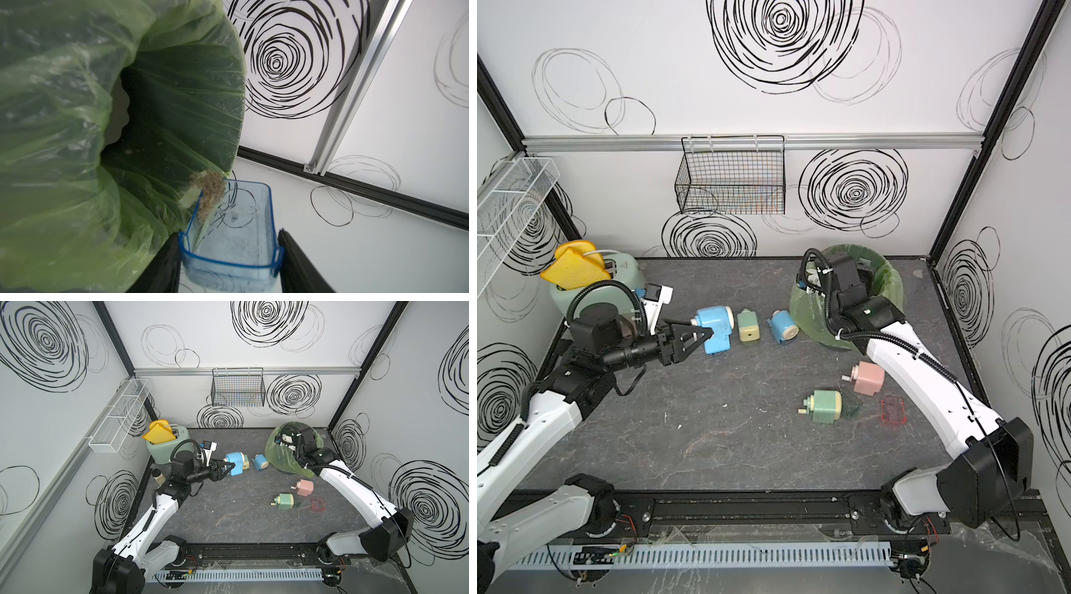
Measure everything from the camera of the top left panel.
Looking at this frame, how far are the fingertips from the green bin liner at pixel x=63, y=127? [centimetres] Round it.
9 cm
